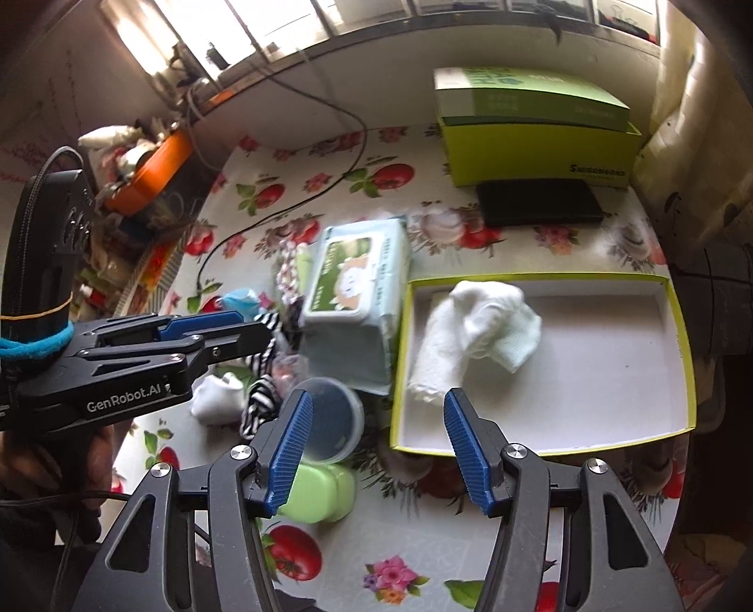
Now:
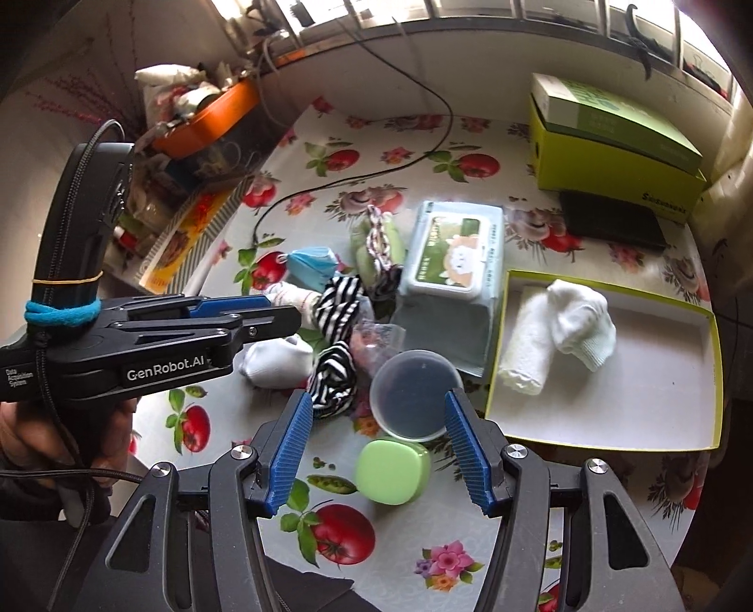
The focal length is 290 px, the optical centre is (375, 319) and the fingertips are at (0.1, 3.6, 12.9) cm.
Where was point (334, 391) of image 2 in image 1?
[264, 421]
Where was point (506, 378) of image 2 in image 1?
[414, 393]
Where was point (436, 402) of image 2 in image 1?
[338, 424]
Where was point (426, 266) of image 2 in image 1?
[320, 294]
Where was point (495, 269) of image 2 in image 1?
[388, 284]
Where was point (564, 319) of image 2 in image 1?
[470, 322]
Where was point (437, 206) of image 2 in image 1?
[336, 231]
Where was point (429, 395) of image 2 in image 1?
[331, 418]
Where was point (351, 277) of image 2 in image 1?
[272, 313]
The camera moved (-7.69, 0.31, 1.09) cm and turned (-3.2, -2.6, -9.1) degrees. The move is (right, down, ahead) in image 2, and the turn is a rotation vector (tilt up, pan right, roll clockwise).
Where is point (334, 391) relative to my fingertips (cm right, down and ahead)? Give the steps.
In image 1: (264, 421)
Lens distortion: too large to triangulate
Estimated depth ≈ 26.9 cm
Right of the camera ≈ -4.0 cm
Down from the camera ≈ 6.8 cm
From the fingertips = (right, down, depth) − fingertips = (-4.0, 6.8, 26.9) − (0.1, 3.6, 12.9) = (-4.1, 3.2, 14.0) cm
Between the fingers? no
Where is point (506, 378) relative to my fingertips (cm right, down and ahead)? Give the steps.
In image 1: (414, 393)
Lens distortion: too large to triangulate
Estimated depth ≈ 22.7 cm
Right of the camera ≈ 11.1 cm
Down from the camera ≈ 5.0 cm
From the fingertips = (right, down, depth) − fingertips = (11.1, 5.0, 22.7) − (0.1, 3.6, 12.9) = (11.0, 1.4, 9.8) cm
Between the fingers? no
